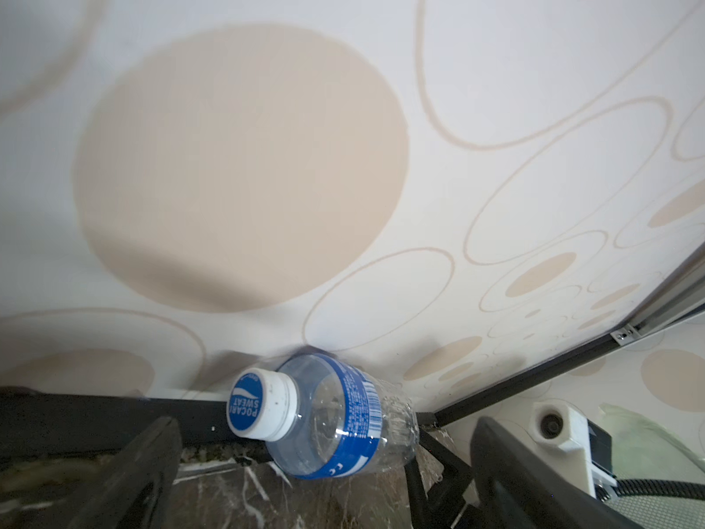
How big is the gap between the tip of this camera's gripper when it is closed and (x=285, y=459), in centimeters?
8.0

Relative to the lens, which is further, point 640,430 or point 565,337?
point 565,337

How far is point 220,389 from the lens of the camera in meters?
0.17

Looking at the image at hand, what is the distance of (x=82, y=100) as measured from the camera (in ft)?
0.18

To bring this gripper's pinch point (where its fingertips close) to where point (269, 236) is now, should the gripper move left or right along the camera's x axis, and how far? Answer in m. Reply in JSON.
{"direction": "left", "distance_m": 0.020}

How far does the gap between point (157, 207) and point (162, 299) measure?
0.135 feet

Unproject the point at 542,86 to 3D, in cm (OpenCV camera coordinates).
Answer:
(6.3, -5.6, 10.6)

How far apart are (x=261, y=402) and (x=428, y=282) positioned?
0.12 m

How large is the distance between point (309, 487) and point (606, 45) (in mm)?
243

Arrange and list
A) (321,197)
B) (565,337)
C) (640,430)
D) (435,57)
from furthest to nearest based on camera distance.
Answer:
1. (565,337)
2. (640,430)
3. (321,197)
4. (435,57)

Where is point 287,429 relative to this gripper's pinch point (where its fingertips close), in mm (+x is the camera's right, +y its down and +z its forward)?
(-23, 27, 54)

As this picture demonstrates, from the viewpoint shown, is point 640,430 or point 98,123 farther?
point 640,430

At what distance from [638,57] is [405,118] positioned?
0.293 feet

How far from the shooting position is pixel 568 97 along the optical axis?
0.12m

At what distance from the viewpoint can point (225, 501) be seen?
132mm

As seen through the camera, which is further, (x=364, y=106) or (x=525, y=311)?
(x=525, y=311)

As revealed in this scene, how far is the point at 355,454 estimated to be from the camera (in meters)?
0.17

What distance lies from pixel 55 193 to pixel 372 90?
0.08 m

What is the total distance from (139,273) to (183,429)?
0.10m

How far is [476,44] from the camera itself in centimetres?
8.5

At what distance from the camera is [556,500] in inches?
2.63

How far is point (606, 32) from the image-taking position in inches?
3.93

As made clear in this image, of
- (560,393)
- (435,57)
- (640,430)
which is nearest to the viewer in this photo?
(435,57)

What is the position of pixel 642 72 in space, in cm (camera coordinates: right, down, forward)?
(10.6, -6.6, 12.1)

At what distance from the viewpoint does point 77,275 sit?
0.267ft

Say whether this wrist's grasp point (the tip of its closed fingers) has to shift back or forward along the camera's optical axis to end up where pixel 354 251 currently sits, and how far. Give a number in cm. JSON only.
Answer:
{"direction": "forward", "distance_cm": 4.2}

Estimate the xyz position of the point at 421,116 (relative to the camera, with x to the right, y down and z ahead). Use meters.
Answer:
(0.021, -0.043, 0.095)
